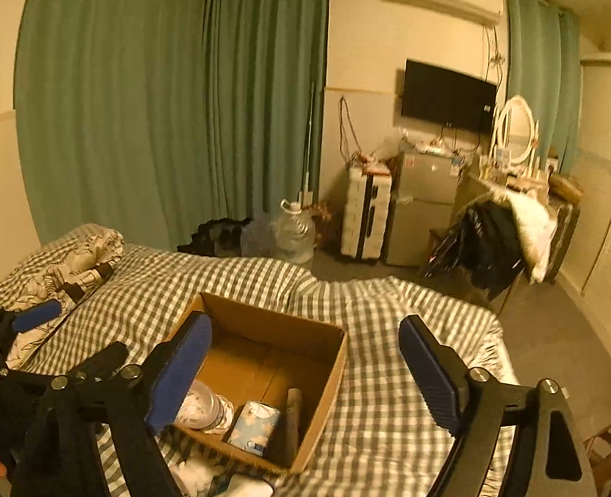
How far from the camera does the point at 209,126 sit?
1.985m

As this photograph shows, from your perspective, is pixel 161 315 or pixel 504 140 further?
pixel 504 140

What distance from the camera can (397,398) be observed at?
314 millimetres

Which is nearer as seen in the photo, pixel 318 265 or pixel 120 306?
pixel 120 306

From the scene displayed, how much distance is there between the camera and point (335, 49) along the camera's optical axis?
1.647m

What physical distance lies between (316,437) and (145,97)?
5.520 feet

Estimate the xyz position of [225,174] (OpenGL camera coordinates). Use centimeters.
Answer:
(-67.3, 61.6, -221.3)

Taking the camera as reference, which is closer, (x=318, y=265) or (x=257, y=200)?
(x=318, y=265)

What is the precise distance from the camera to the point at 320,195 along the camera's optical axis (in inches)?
86.25

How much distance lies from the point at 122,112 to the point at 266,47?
1.249 metres

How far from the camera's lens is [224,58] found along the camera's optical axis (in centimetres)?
175.0

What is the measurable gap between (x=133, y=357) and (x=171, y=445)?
15.5cm

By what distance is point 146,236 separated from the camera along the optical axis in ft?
4.734

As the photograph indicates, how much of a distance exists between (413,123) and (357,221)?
2.815 feet

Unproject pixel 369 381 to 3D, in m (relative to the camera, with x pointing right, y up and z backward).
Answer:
(0.088, -0.185, -0.348)

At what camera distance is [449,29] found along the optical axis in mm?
1370

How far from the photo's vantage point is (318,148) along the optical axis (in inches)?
79.35

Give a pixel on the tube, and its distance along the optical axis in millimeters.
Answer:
(294, 411), 328 millimeters
